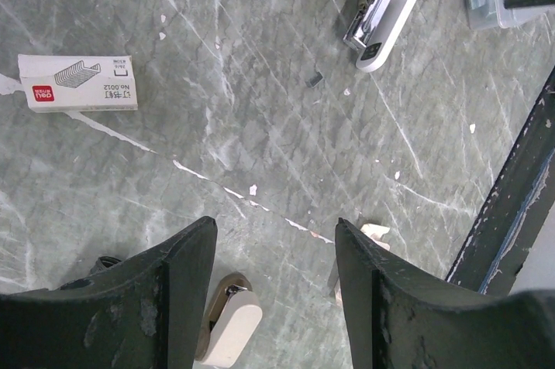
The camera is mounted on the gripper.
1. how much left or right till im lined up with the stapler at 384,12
3.1 inches right
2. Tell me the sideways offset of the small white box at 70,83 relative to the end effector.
4.4 inches left
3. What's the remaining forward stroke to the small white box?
roughly 2.9 inches
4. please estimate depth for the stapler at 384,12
roughly 10.3 inches
